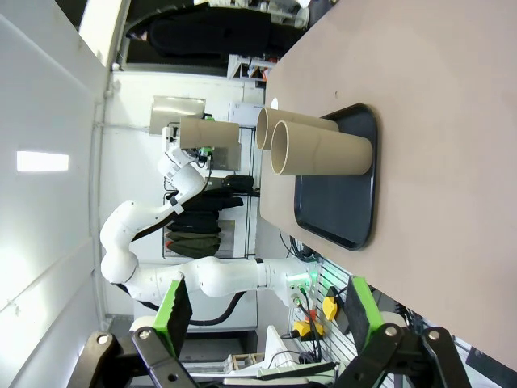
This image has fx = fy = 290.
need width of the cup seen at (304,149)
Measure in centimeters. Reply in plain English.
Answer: The cup seen at (304,149) measures 7.0 centimeters across.
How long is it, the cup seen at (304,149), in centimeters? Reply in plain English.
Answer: From one end to the other, the cup seen at (304,149) is roughly 17.0 centimeters.
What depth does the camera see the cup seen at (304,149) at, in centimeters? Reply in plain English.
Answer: The distance from the camera to the cup seen at (304,149) comes out to 42.0 centimeters.
